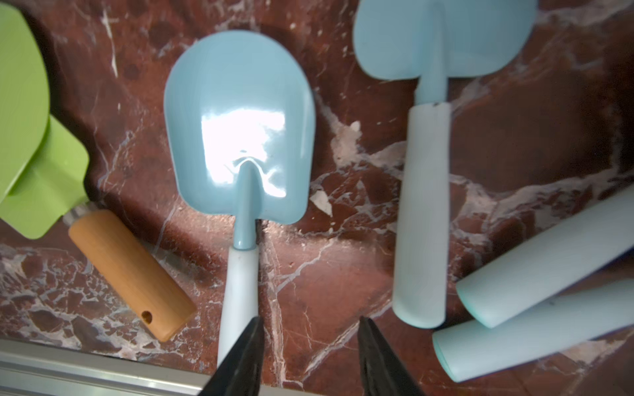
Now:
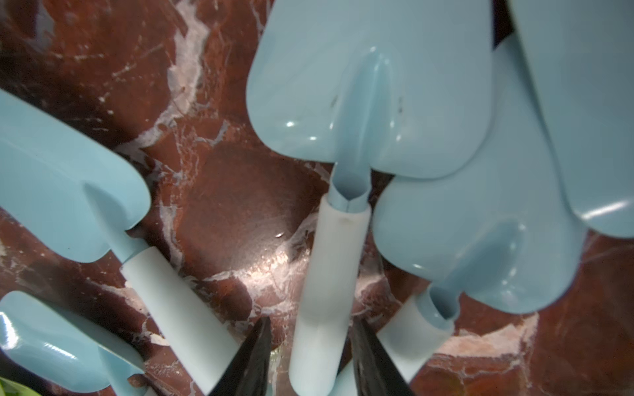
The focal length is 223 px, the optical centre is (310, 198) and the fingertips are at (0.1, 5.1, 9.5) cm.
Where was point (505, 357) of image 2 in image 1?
[579, 363]
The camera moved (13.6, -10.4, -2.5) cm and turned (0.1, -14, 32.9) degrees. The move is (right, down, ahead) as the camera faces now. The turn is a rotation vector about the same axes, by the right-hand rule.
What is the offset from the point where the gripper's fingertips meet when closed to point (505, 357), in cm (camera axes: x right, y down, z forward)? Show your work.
Same point in image 1: (579, 363)
Lens distortion: small
Corrected for the turn = (579, 363) rotated by (-0.1, 14, -32.9) degrees = (866, 166)
Parallax in x = 866 - 505 = 361 px
Pixels from centre = 866 - 310 = 556 px
Depth = (focal length * move right - pixels from centre * move ahead) / parallax = (223 * 13.6 - 556 * (-2.5)) / 361 = (3032.8 - (-1390)) / 361 = 4422.8 / 361 = 12.3 cm
Right of the camera ≈ 10.8 cm
Down from the camera ≈ 8.2 cm
Offset = (right, down, depth) - fingertips = (10.8, 8.2, 12.3) - (0.1, 5.1, 9.5) = (10.7, 3.1, 2.8) cm
Between the fingers? no
